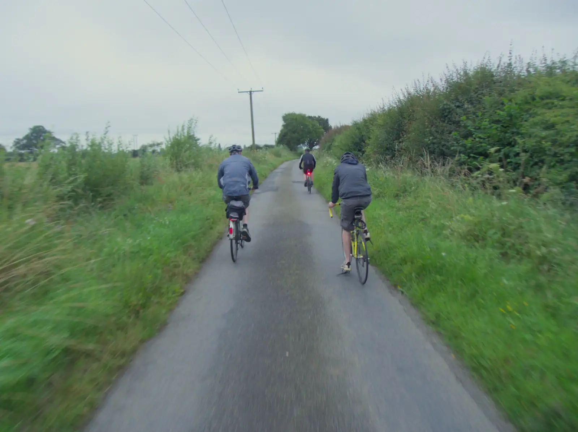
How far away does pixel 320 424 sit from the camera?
2846 millimetres

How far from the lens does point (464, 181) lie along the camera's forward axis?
9617 millimetres

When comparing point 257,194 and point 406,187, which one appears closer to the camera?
point 406,187

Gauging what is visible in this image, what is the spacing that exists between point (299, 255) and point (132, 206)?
15.6 ft

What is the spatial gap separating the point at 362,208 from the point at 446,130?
6.85m

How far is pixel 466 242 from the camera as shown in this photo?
6.54 metres

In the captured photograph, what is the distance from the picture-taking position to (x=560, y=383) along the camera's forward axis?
2936 mm

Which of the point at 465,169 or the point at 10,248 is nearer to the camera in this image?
the point at 10,248

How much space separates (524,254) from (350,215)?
252 cm

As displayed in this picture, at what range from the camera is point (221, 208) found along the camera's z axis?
38.0 ft

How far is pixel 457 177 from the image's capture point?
402 inches

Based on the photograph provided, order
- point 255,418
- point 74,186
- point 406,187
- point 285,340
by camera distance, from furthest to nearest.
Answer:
point 406,187 > point 74,186 > point 285,340 > point 255,418

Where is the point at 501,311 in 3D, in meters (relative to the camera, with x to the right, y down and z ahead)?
(2.29, 1.03, 4.22)

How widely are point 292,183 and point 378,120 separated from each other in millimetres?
6533

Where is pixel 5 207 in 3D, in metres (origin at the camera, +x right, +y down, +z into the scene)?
(-4.05, -0.13, 5.58)

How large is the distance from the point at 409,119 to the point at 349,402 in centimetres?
1317

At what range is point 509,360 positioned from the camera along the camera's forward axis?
339 centimetres

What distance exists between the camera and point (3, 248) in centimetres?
440

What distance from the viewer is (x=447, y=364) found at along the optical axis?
3645mm

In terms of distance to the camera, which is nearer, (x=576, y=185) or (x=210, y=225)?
(x=576, y=185)

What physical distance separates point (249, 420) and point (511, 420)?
6.24ft

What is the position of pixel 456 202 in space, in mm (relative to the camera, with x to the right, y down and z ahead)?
(3478, -273, 8109)

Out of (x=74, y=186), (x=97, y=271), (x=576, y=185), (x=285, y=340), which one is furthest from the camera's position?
(x=74, y=186)
